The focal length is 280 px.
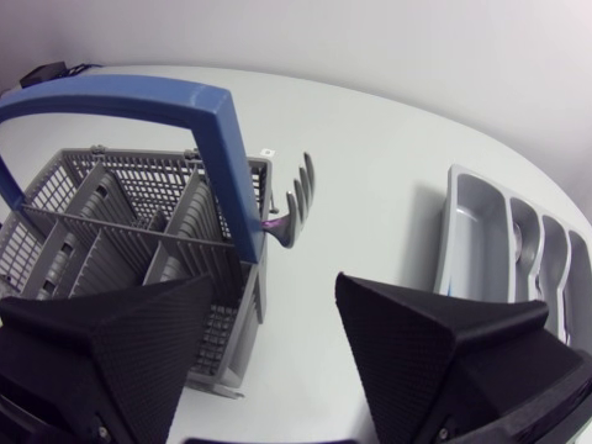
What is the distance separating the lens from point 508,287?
0.214m

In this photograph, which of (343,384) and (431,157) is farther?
(431,157)

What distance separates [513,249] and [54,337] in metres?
0.346

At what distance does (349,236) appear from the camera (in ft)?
1.000

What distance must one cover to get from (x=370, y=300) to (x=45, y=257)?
0.228m

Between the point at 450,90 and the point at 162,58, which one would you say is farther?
the point at 162,58

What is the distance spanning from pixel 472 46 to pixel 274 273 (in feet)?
1.751

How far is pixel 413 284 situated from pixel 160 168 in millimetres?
266

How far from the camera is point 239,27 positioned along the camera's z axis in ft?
1.610

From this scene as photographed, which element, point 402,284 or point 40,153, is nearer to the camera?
point 402,284

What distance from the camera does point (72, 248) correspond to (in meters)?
0.178

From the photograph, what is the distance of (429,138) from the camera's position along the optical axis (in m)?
0.439

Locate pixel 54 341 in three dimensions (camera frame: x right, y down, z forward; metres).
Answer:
(-0.043, 0.023, 0.033)

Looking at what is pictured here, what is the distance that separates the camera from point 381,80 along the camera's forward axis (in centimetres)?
50.6

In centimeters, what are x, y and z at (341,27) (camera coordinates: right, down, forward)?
(9.4, -37.3, 44.4)

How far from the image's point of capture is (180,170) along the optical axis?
207 millimetres

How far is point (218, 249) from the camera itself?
168 mm
